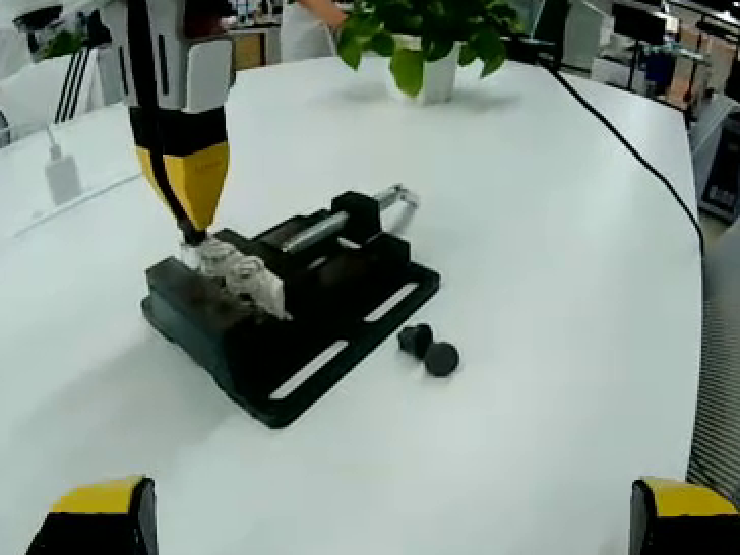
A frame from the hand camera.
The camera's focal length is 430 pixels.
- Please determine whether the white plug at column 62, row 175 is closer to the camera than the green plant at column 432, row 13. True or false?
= true
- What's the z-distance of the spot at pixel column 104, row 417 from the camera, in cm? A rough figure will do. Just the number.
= 18
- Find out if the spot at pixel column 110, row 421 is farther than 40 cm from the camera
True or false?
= false
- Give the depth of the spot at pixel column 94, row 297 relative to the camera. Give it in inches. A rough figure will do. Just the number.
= 10
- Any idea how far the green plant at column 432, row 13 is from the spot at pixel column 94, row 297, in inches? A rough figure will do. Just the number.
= 26
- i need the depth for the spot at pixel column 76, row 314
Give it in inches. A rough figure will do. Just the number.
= 10
